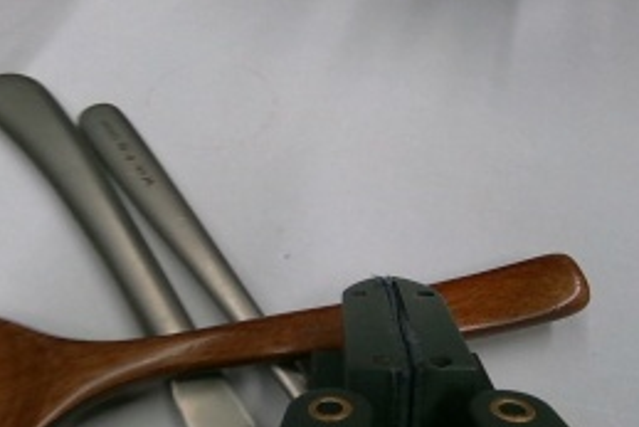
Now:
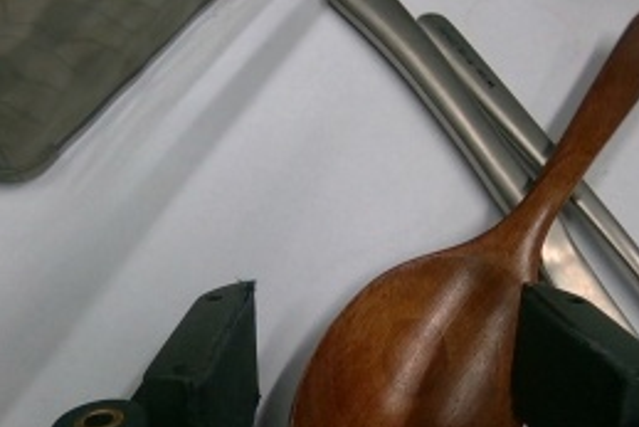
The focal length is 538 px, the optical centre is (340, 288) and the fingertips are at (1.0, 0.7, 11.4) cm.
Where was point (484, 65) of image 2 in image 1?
[151, 159]
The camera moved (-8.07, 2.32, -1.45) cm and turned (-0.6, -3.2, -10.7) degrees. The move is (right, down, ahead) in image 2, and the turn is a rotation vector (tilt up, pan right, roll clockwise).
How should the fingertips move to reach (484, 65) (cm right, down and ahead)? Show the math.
Match in image 1: (151, 159)
Lens distortion: small
With the camera's turn undone = (151, 159) rotated by (0.6, 3.2, 10.7) degrees = (211, 126)
Parallax in x = 211 - 484 = -273 px
Pixels from centre = 211 - 340 = -129 px
Depth = (focal length · move right - pixels from centre · move ahead) / parallax = (538 · (-8.07) - (-129) · (-1.45)) / (-273) = (-4341.66 - 187.05) / (-273) = -4528.71 / (-273) = 16.6 cm
Right of the camera = (x - centre x) · depth / focal length = (484 - 340) · 16.6 / 538 = 4.4 cm
Down from the camera = (y - centre y) · depth / focal length = (65 - 288) · 16.6 / 538 = -6.9 cm
Offset = (right, down, depth) - fingertips = (4.4, -6.9, 16.6) - (1.0, 0.7, 11.4) = (3.4, -7.6, 5.2) cm
Between the fingers? no
